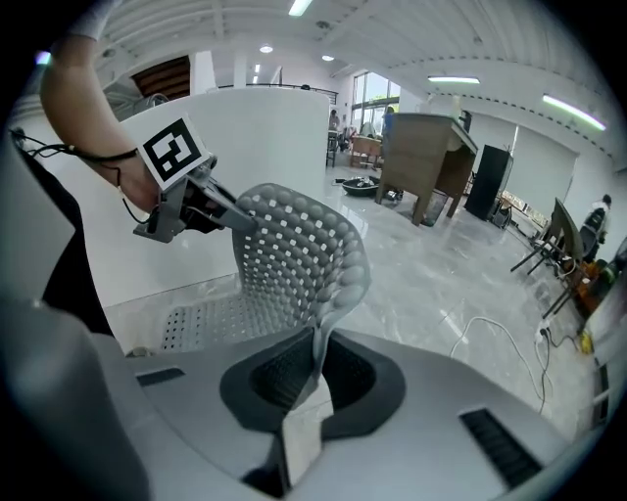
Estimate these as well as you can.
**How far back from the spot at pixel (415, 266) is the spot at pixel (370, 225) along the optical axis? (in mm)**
approximately 272 millimetres

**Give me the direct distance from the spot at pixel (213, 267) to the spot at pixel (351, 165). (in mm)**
approximately 4042 millimetres

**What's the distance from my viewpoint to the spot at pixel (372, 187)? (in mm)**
approximately 1240 millimetres

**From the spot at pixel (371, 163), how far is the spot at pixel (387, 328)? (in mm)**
approximately 4255 millimetres

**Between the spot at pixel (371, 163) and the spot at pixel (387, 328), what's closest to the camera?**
the spot at pixel (387, 328)

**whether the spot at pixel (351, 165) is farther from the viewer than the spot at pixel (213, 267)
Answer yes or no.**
yes

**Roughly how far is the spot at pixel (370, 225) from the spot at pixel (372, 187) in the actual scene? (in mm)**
approximately 605 millimetres

